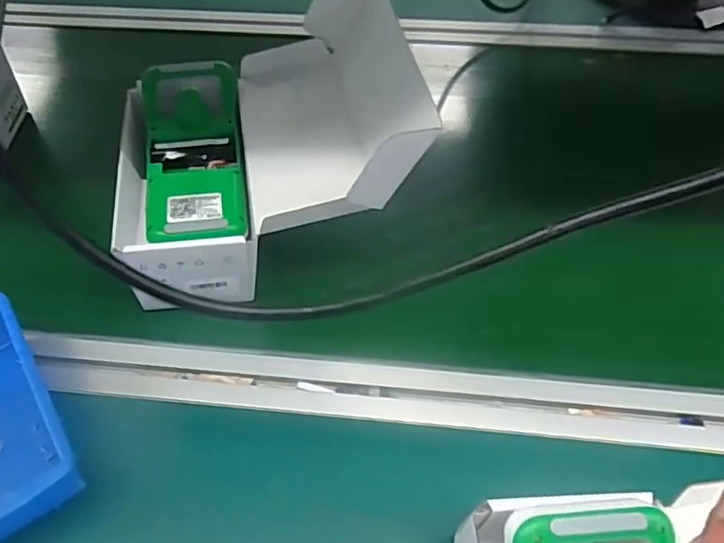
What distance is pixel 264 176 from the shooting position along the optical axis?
427mm

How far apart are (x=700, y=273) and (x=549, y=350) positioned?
11.16 inches

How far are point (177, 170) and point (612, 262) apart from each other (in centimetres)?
93.0

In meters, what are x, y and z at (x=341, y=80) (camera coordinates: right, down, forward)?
(-0.017, -0.152, 0.470)

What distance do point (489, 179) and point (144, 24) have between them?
0.48 m

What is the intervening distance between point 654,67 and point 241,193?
1.844ft

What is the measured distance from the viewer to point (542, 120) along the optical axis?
78.7cm

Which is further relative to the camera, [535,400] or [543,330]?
[543,330]

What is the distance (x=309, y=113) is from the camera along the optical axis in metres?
0.46

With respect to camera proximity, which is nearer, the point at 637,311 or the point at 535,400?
the point at 535,400

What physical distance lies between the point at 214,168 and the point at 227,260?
0.09m

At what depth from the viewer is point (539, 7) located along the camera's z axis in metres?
0.70

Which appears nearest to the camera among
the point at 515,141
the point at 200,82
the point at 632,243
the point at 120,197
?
the point at 120,197

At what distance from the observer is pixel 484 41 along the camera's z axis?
2.250 ft

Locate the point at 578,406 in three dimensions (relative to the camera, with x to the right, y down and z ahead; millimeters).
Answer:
(150, 95, 441)

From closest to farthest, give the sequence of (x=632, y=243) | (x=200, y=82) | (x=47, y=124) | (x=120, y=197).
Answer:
(x=120, y=197)
(x=200, y=82)
(x=47, y=124)
(x=632, y=243)

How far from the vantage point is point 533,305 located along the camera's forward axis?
1.20 m

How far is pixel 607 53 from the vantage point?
0.69 meters

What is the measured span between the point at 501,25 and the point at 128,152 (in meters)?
0.45

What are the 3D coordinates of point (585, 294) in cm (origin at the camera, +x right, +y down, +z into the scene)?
(41.3, 4.1, 117.3)

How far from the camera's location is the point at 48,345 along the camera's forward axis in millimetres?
412

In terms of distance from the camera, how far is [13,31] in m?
0.51

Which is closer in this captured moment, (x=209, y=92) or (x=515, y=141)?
(x=209, y=92)
